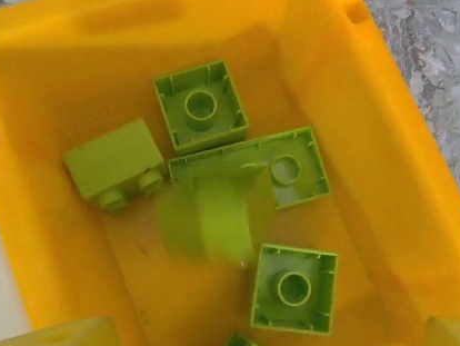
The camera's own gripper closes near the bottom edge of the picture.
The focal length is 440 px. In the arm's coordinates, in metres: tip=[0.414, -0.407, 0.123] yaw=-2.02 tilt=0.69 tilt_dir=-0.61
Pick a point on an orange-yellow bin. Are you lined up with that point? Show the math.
Orange-yellow bin: at (369, 99)
Spot straight below the gripper: (239, 311)
Offset right in the picture ~ 0.036 m
Offset up in the picture ~ 0.068 m
Picture right, in the arm's axes = (cos(yaw), sin(yaw)) = (cos(-2.02), sin(-2.02)) = (-0.434, -0.901)
Picture up, in the arm's axes = (-sin(yaw), cos(yaw)) = (0.901, -0.434)
Move = offset right * picture right + offset up * picture up = 0.036 * (-0.434, -0.901) + 0.068 * (0.901, -0.434) = (0.046, -0.062) m
Goal = tip + move = (0.414, -0.407) + (0.046, -0.062) = (0.460, -0.469) m
Distance to move = sqrt(0.046**2 + (-0.062)**2) = 0.077 m
Lined up (within 0.02 m)? 0.077 >= 0.02, so no
